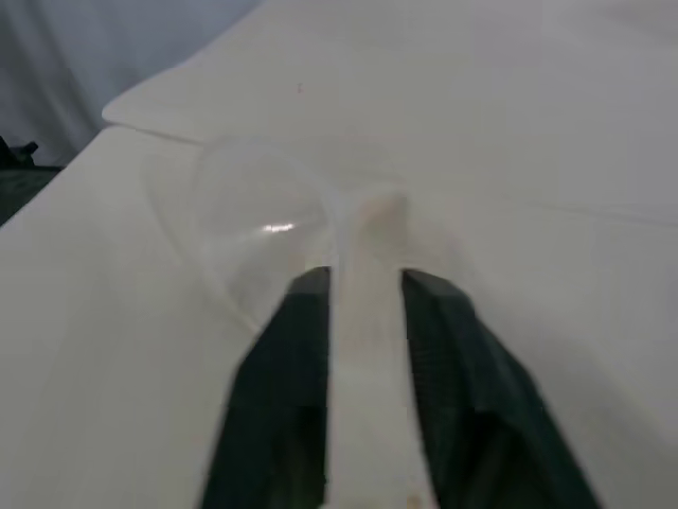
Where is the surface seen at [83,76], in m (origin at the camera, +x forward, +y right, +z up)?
(0.824, -0.505, 0.358)

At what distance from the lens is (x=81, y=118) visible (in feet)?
2.97

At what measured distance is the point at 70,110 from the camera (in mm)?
902

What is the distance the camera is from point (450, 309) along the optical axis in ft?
0.24

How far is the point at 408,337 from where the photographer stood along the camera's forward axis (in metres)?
0.08

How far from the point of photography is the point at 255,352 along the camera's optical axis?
0.227 feet

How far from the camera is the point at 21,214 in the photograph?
191mm

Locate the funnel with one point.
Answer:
[270, 217]

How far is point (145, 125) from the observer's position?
236 mm

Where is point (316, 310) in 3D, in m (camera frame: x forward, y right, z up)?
(0.077, -0.004, -0.010)

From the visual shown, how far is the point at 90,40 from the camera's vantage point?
0.77m
